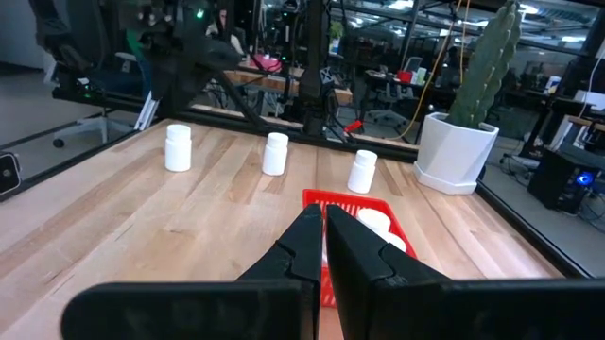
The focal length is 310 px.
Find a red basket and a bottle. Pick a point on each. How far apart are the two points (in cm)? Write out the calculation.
Red basket: at (352, 203), depth ~ 39.6 cm
Bottle: at (177, 163), depth ~ 50.2 cm
Difference across the image ~ 27.3 cm
Depth difference = 50.2 - 39.6 = 10.6 cm
Total distance = sqrt(difference across the image**2 + depth difference**2) = sqrt(27.3**2 + 10.6**2) = 29.3 cm
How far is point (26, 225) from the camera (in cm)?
32.9
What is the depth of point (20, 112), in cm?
281.6
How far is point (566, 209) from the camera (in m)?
2.810
